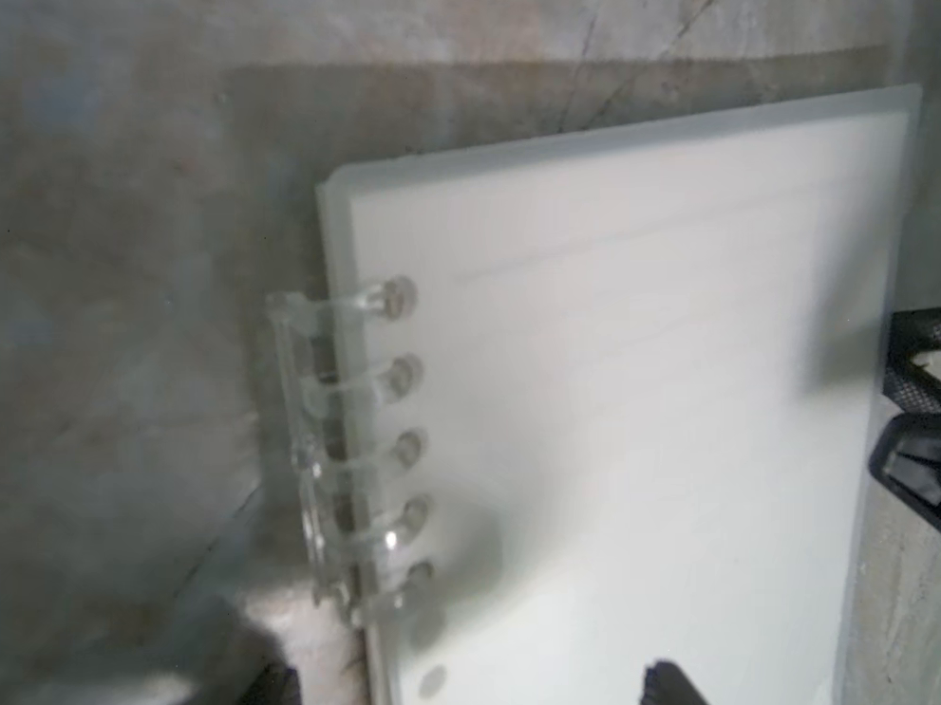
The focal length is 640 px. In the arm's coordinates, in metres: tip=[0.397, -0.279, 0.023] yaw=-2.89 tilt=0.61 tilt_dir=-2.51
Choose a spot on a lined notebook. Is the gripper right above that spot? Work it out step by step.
Lined notebook: pixel (582, 366)
Going straight down, the gripper lands at: (422, 625)
Offset right in the picture ≈ 0.031 m
Offset up in the picture ≈ 0.036 m
Picture right, in the arm's axes = (cos(yaw), sin(yaw)) = (cos(-2.89), sin(-2.89)) = (-0.969, -0.249)
Picture up, in the arm's axes = (-sin(yaw), cos(yaw)) = (0.249, -0.969)
Move = offset right * picture right + offset up * picture up = 0.031 * (-0.969, -0.249) + 0.036 * (0.249, -0.969) = (-0.021, -0.043) m
New position = tip + move = (0.397, -0.279) + (-0.021, -0.043) = (0.376, -0.322) m
Distance to move = sqrt((-0.021)^2 + (-0.043)^2) = 0.048 m
Lined up (within 0.02 m)? 0.048 >= 0.02, so no
